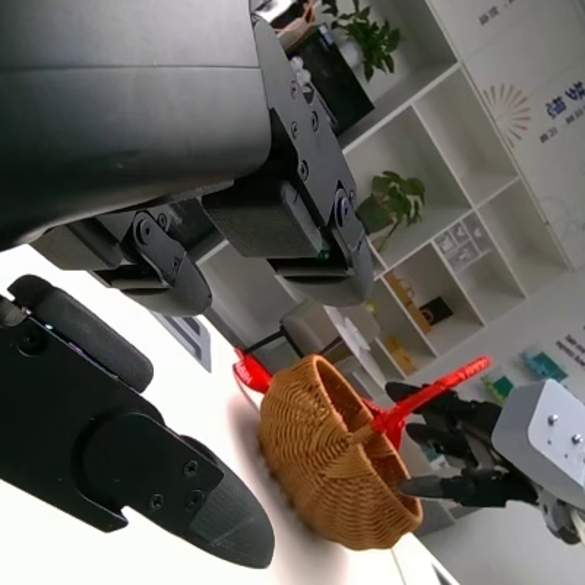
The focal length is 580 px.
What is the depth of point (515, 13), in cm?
319.1
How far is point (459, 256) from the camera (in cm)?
394.8
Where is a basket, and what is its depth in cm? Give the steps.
Pixel: (338, 470)
Opposite edges: (276, 374), (390, 546)
Span in pixels = sqrt((390 - 276)^2 + (546 - 374)^2) = 206 px
Physical span ≈ 18.0 cm
Depth = focal length * physical span / span in pixels = 580 * 18.0 / 206 = 50.7 cm
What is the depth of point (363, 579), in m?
0.563
